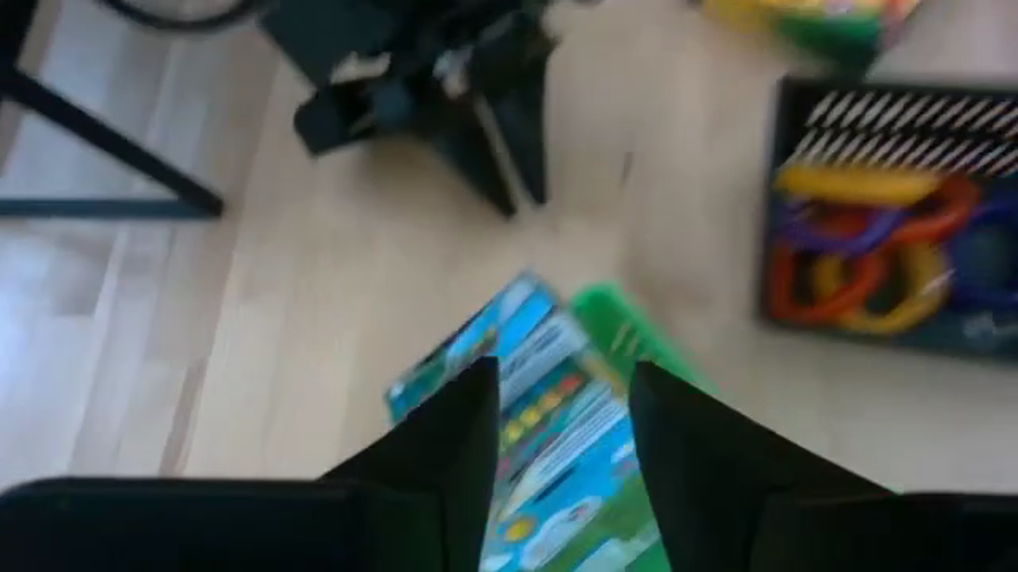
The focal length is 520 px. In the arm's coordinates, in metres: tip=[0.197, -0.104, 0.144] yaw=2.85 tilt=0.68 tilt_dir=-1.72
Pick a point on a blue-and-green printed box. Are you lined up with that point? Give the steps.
Blue-and-green printed box: at (532, 404)
Where the gripper would land if lowered vertically: (567, 409)
Error right in the picture ≈ -0.011 m
Error up in the picture ≈ 0.002 m
Picture right, in the arm's axes = (cos(yaw), sin(yaw)) = (cos(2.85), sin(2.85)) = (-0.958, 0.287)
Picture up, in the arm's axes = (-sin(yaw), cos(yaw)) = (-0.287, -0.958)
Move = error right · picture right + error up · picture up = -0.011 · (-0.958, 0.287) + 0.002 · (-0.287, -0.958) = (0.010, -0.005) m
New position = tip + move = (0.197, -0.104) + (0.010, -0.005) = (0.207, -0.109) m
Length of the move = √(0.010² + (-0.005)²) = 0.011 m
Lined up (within 0.02 m)? 0.011 < 0.02, so yes
